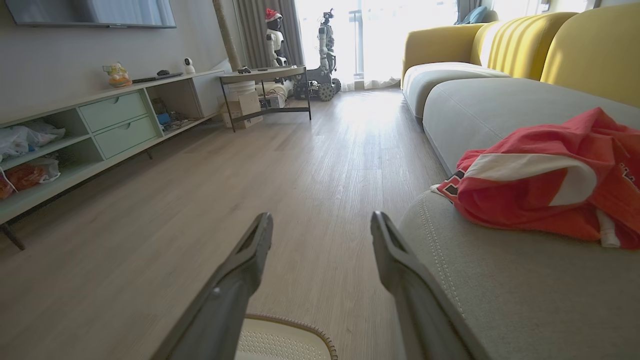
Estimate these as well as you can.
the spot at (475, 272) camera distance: 11.5in
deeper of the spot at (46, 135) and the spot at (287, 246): the spot at (46, 135)
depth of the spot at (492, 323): 9.6in
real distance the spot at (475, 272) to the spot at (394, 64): 154.8in
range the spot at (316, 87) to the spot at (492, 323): 134.7in
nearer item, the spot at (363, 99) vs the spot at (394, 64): the spot at (363, 99)
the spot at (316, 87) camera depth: 132.2in
